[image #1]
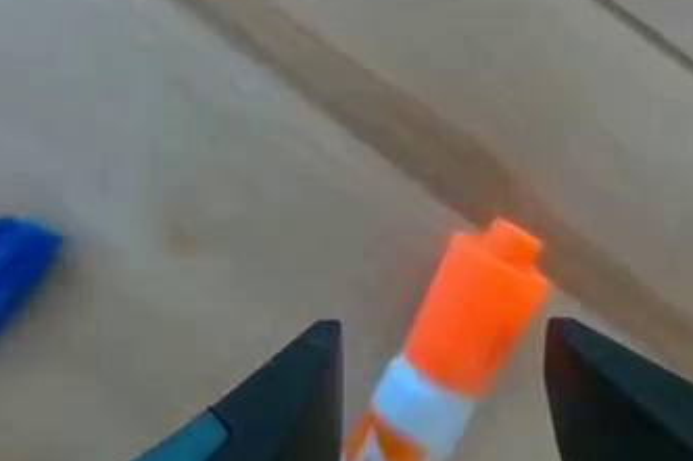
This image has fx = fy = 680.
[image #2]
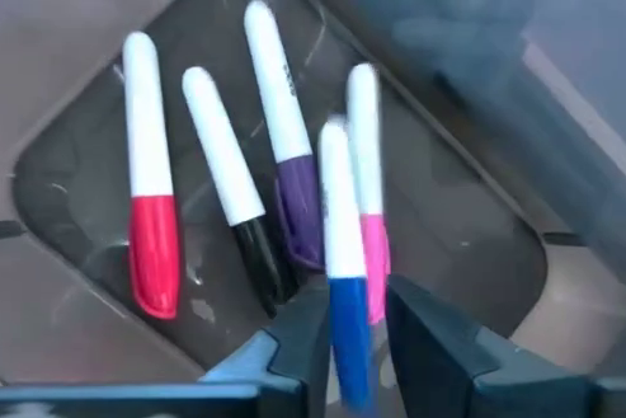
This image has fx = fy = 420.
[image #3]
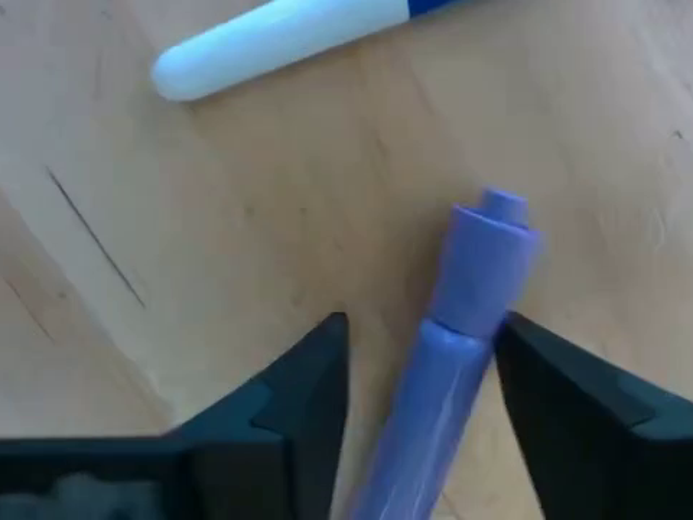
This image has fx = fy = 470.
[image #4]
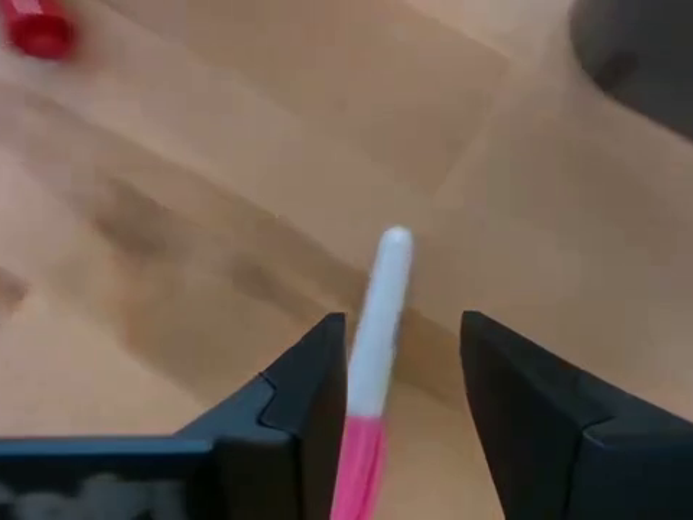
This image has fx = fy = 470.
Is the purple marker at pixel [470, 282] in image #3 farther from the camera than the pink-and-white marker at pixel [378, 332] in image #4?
Nope
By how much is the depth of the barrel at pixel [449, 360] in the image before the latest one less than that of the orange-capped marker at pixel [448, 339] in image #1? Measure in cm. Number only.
2.4
